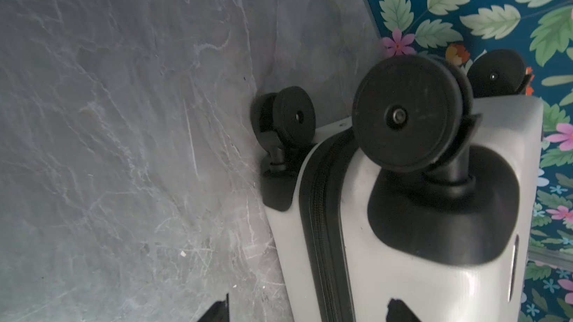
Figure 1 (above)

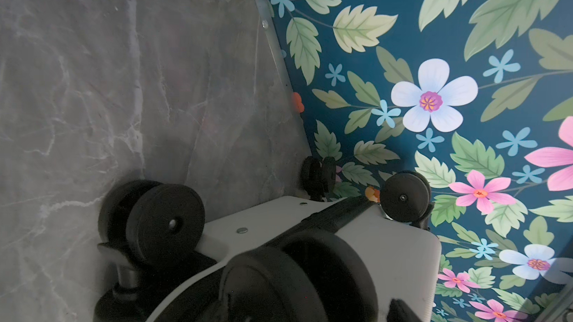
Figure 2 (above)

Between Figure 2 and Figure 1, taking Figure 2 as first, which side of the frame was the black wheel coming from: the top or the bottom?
The bottom
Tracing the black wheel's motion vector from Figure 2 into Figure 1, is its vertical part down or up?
Up
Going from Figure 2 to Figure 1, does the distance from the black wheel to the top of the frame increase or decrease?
Decrease
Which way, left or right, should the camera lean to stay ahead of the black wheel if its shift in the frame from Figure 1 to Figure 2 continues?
Left
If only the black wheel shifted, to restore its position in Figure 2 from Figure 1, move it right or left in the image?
Left
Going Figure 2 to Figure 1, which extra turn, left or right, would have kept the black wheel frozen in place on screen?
Right
